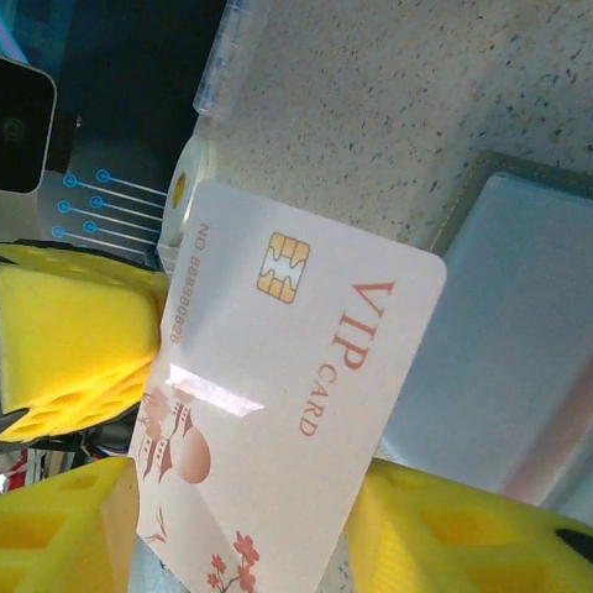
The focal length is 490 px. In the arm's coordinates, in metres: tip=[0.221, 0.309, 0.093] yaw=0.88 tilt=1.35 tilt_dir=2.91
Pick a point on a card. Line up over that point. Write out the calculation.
Card: pixel (292, 395)
Where the gripper would land: (247, 482)
Offset right in the image ≈ 0.017 m
Offset up in the image ≈ 0.011 m
Image right, in the arm's axes = (cos(yaw), sin(yaw)) = (cos(0.88), sin(0.88)) = (0.637, 0.771)
Image up, in the arm's axes = (-sin(yaw), cos(yaw)) = (-0.771, 0.637)
Move = offset right · image right + offset up · image up = 0.017 · (0.637, 0.771) + 0.011 · (-0.771, 0.637) = (0.002, 0.020) m
Goal = tip + move = (0.221, 0.309) + (0.002, 0.020) = (0.223, 0.329) m
Length of the move = √(0.002² + 0.020²) = 0.02010 m
Already lined up (within 0.02 m)? 0.02010 ≥ 0.02, so no
